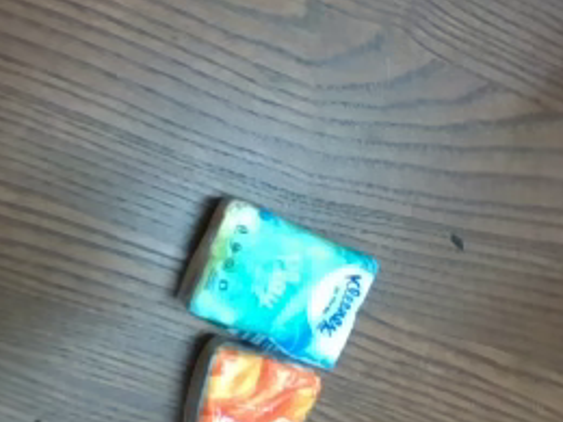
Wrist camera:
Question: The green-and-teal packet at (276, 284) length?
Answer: about 7.5 centimetres

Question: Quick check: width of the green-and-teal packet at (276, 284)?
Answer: about 5.3 centimetres

